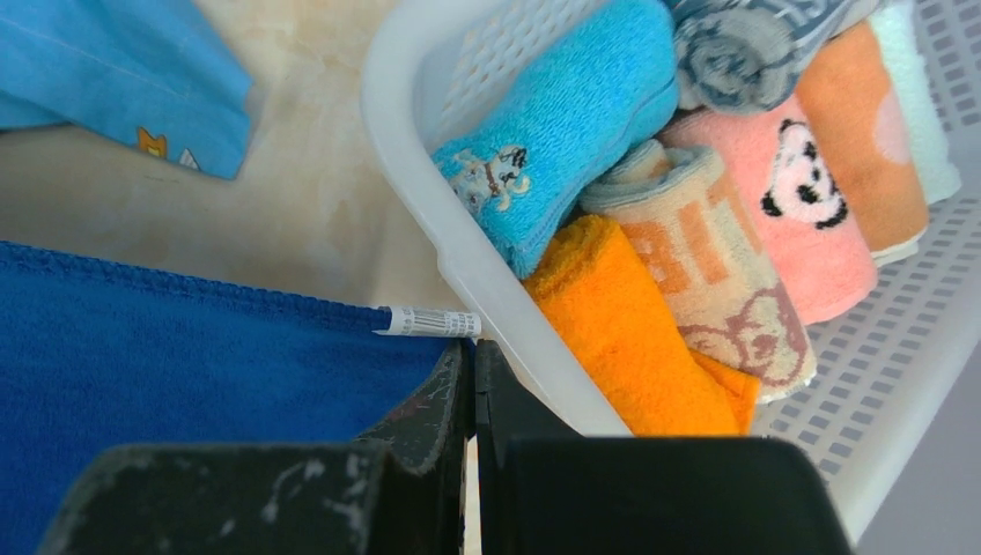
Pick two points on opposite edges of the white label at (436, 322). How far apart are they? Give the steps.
Real span ≈ 2.5 cm
Edge pixels: (391, 321), (480, 324)
Apparent span = √((480 - 391)² + (324 - 321)²) = 89 px
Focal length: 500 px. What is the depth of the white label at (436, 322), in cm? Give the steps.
Depth = focal length · real span / apparent span = 500 · 2.5 / 89 = 14.0 cm
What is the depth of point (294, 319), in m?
0.154
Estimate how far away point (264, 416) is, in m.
0.164
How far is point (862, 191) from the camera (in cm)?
26.8
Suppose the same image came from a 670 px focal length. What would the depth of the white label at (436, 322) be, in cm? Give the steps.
Depth = focal length · real span / apparent span = 670 · 2.5 / 89 = 18.8 cm
